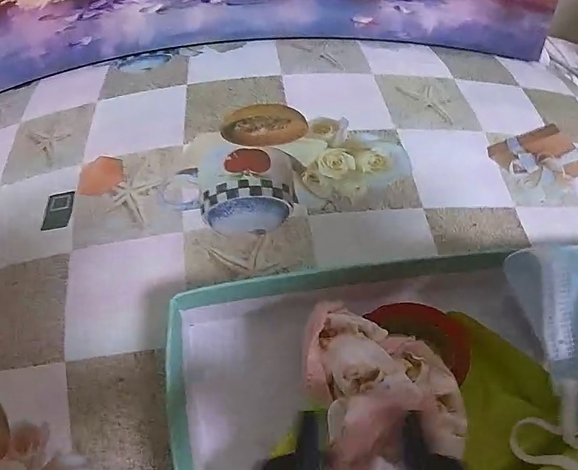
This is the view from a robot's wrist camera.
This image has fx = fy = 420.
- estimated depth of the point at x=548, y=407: 14.7cm
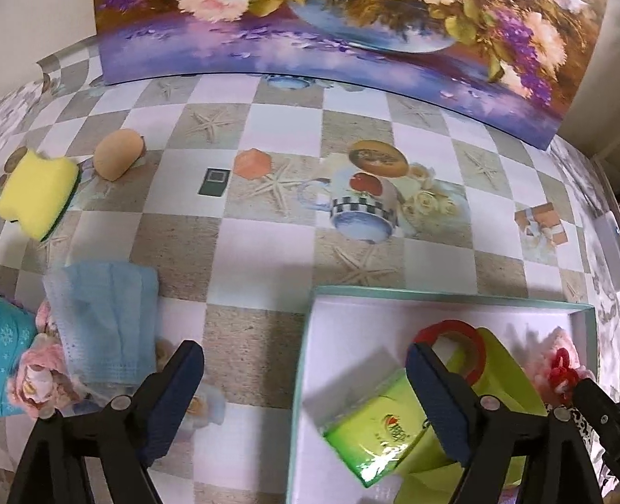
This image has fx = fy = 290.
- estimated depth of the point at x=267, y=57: 24.3cm
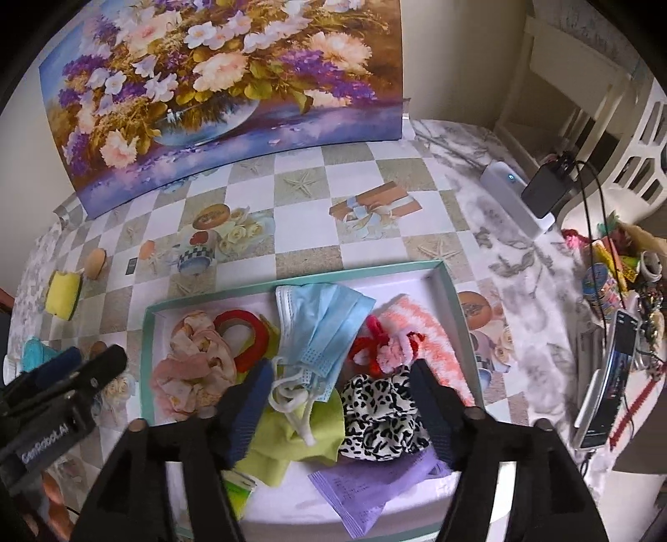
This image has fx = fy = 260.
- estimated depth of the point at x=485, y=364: 20.4cm
